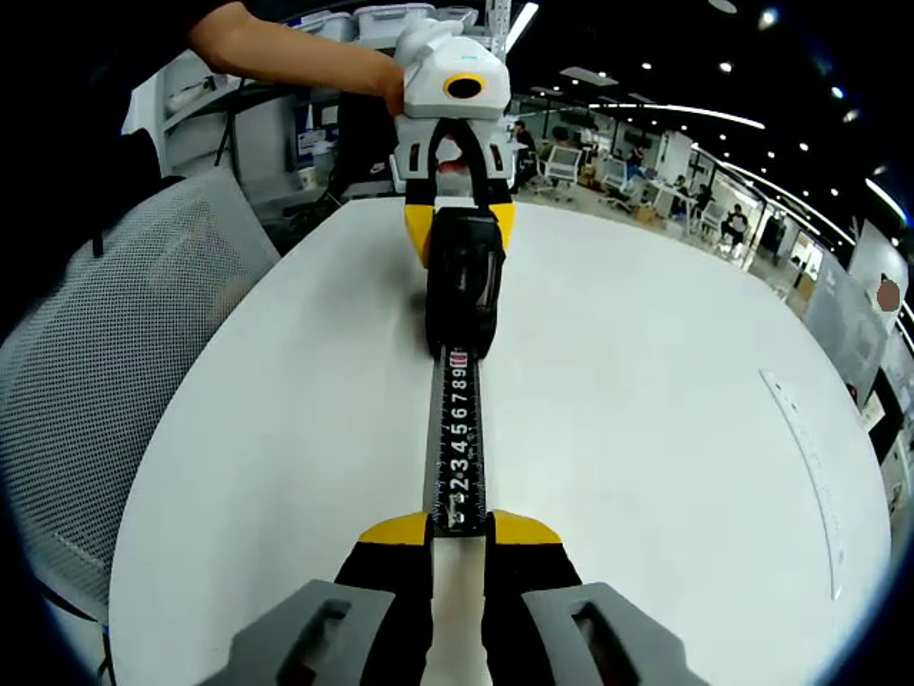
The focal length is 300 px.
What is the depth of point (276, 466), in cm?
13.6
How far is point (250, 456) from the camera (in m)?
0.14
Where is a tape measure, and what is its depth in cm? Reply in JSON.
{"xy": [459, 493], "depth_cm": 12.4}
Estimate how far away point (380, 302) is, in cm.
24.9
